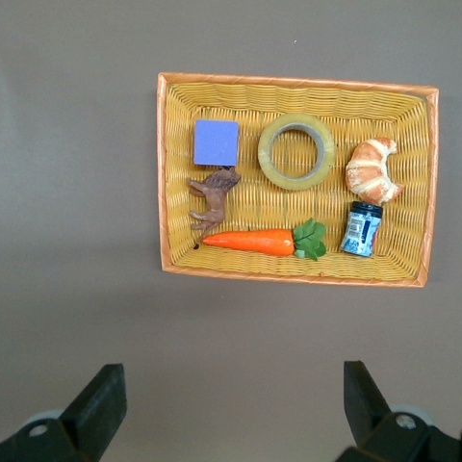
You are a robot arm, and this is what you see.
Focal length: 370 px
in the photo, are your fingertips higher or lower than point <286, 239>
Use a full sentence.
The fingertips are lower in the photo.
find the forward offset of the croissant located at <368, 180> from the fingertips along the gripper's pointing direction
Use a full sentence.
The remaining forward travel before the fingers are even with the croissant located at <368, 180> is 38.9 cm.
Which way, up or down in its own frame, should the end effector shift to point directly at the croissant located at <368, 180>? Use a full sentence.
In the gripper's frame, the vertical direction toward the croissant located at <368, 180> is up.
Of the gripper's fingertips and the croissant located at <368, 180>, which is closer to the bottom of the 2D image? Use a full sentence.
The gripper's fingertips are nearer the bottom of the 2D image than the croissant located at <368, 180>.
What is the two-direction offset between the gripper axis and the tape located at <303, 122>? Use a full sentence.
The alignment correction needed for the tape located at <303, 122> in the tool frame is 7.7 cm to the right and 17.3 cm up.
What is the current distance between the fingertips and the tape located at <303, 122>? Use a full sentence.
The straight-line distance between the gripper tips and the tape located at <303, 122> is 43.4 cm.
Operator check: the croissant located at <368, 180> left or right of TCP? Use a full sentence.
The croissant located at <368, 180> is positioned to the gripper's right.
